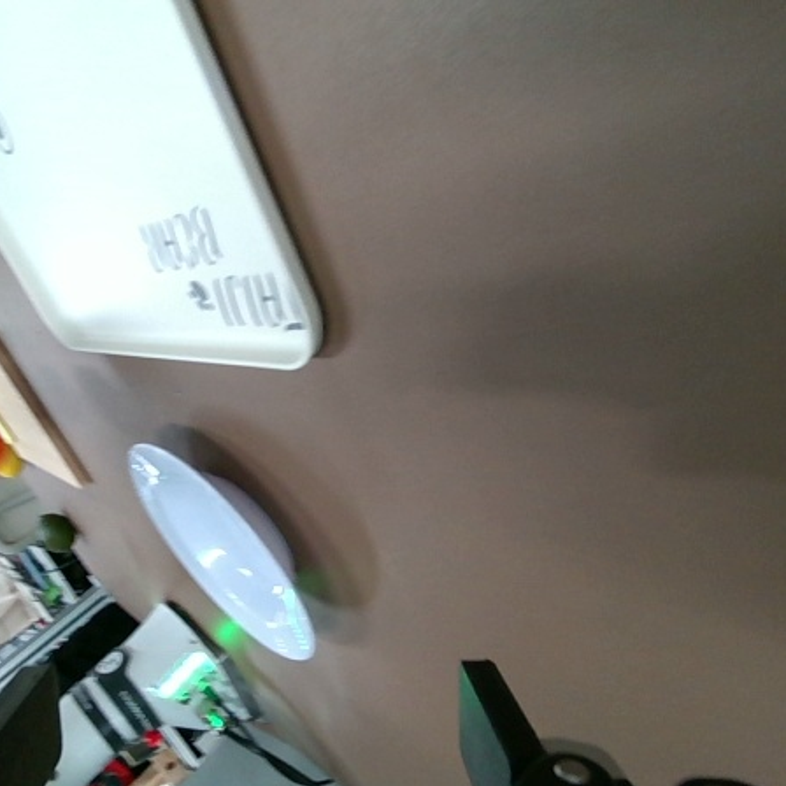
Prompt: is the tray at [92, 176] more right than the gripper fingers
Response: no

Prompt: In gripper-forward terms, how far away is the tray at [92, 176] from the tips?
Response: Roughly 0.258m.

